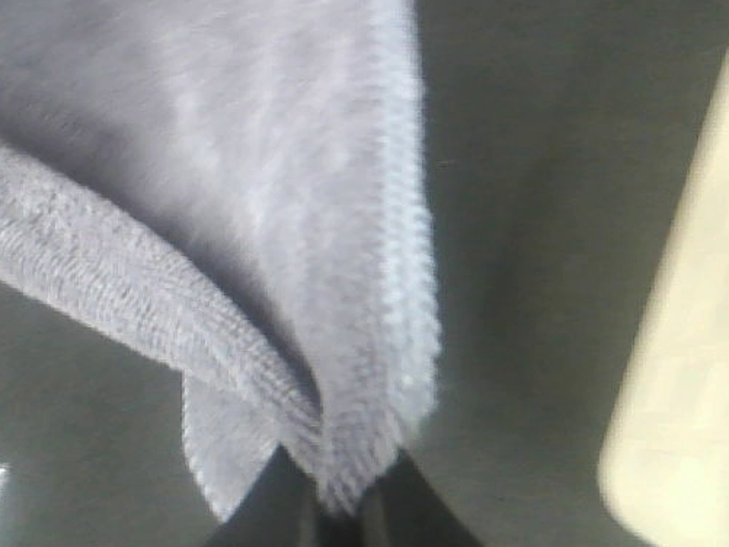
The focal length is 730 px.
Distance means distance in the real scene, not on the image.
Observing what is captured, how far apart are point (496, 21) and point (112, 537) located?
36.5 centimetres

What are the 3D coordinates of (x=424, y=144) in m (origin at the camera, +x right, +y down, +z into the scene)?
(0.035, -0.076, 0.429)

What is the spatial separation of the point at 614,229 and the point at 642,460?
139 millimetres

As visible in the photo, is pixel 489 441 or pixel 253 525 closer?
pixel 253 525

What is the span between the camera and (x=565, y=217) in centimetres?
42.6

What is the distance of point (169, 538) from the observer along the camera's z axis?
383 millimetres

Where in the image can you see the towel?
(232,168)

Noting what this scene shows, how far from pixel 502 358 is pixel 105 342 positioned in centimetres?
22.1

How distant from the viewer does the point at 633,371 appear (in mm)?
402

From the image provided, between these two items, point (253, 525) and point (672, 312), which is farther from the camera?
point (672, 312)

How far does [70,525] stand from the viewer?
1.249 ft

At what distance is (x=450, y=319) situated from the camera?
0.412 meters

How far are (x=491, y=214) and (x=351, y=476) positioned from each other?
1.126 ft

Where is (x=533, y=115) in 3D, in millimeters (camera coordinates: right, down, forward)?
(99, -93, 436)

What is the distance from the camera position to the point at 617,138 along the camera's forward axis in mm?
436

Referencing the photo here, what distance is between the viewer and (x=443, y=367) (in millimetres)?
408

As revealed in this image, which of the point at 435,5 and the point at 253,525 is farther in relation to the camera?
the point at 435,5

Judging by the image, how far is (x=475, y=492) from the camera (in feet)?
1.303
